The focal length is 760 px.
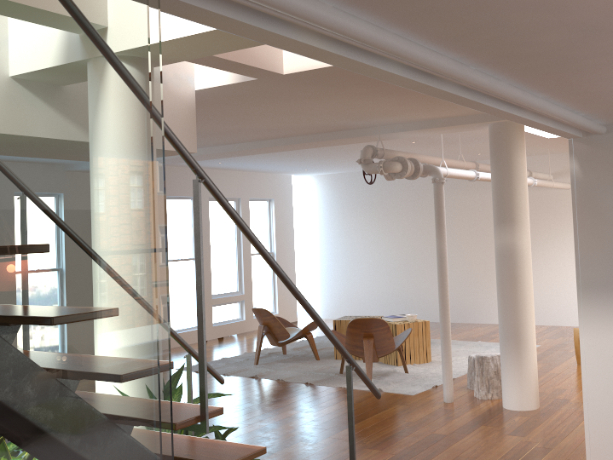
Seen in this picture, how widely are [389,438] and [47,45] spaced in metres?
5.25

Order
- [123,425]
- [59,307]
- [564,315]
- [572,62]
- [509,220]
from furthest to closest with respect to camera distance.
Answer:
[564,315] → [509,220] → [572,62] → [123,425] → [59,307]

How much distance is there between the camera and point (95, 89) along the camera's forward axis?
61.2 inches

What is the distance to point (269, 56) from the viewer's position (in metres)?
4.72

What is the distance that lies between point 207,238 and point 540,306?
18.3 ft

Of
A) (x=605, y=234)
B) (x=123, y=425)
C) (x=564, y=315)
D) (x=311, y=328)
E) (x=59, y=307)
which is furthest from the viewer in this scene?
(x=564, y=315)

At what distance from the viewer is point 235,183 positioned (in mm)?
13129

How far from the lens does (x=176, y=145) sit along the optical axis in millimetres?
2078

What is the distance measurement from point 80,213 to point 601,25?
1.88 m

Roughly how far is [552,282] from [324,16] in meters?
11.0

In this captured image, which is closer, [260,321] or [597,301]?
[597,301]

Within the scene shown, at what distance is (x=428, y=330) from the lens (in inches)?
372

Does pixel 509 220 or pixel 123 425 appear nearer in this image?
pixel 123 425

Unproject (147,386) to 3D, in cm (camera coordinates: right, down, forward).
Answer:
(-34, 33, 165)

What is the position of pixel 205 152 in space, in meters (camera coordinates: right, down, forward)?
(-1.17, -0.89, 8.72)

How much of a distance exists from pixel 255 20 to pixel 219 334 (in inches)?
428

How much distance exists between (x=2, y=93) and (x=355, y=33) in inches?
47.0

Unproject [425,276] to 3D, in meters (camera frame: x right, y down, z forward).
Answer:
(2.14, 0.83, 13.51)

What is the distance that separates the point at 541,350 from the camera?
9.97m

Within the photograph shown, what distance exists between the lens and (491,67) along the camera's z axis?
314 cm

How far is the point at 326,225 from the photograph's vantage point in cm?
1465

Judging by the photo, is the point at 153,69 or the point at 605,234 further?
the point at 605,234

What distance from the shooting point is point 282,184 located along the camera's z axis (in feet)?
46.9
